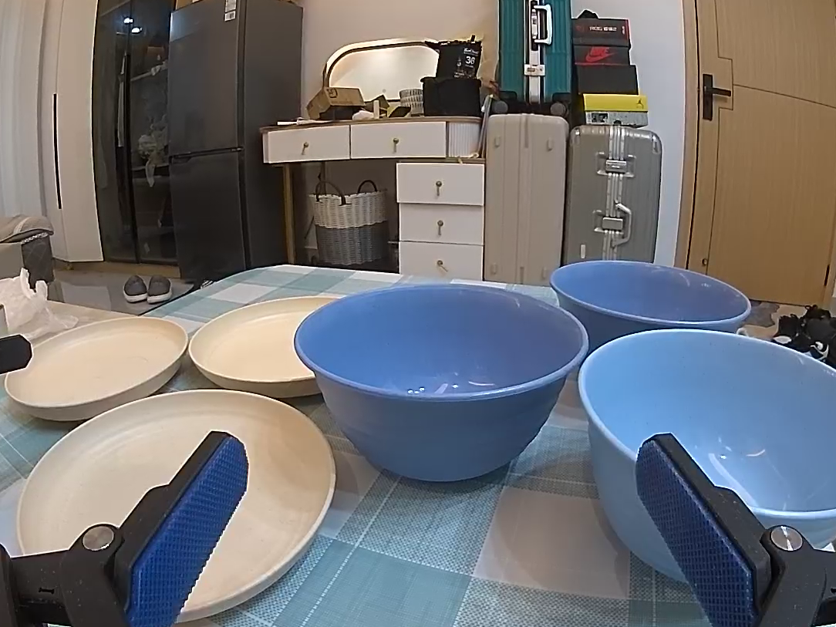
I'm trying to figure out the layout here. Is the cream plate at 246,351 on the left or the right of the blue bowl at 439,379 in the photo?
left
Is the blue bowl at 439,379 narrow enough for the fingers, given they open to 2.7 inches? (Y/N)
N
